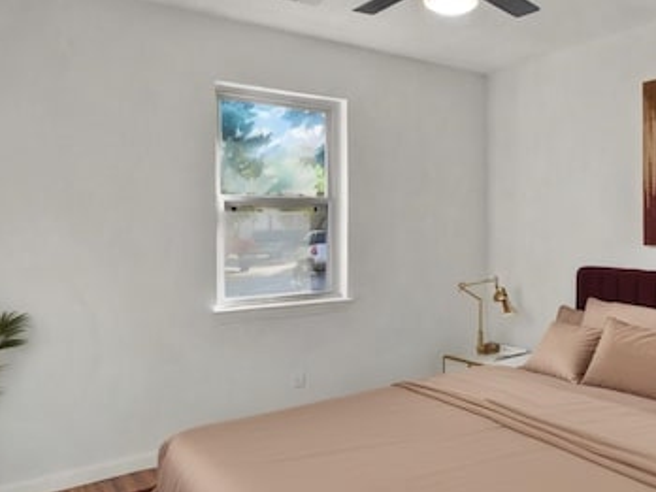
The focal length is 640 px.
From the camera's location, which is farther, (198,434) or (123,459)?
(123,459)

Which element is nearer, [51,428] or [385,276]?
[51,428]

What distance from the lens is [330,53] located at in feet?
14.1

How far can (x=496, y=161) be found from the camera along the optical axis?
4841 millimetres

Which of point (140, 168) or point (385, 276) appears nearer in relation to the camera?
point (140, 168)

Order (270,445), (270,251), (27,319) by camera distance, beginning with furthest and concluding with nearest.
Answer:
(270,251)
(27,319)
(270,445)

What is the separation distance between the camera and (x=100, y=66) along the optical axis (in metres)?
3.64

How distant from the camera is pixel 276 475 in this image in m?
2.26

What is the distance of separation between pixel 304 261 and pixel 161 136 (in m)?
1.20

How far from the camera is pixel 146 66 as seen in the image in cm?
375

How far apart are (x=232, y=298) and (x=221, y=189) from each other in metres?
0.67

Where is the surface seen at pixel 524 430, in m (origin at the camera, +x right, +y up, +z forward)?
(0.80, -0.76, 2.51)

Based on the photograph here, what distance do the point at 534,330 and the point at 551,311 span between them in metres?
0.22

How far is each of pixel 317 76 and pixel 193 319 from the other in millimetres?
1721

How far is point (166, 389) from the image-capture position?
3.85 metres

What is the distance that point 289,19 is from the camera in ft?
12.8

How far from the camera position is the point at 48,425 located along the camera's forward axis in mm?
3547

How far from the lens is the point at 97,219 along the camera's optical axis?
3.64m

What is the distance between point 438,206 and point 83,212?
93.2 inches

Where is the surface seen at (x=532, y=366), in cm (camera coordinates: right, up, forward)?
(118, -70, 355)

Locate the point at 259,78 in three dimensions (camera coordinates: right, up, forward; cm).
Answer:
(-40, 102, 406)

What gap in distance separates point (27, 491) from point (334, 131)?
271cm

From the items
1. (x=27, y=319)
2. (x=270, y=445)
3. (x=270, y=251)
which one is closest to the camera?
(x=270, y=445)
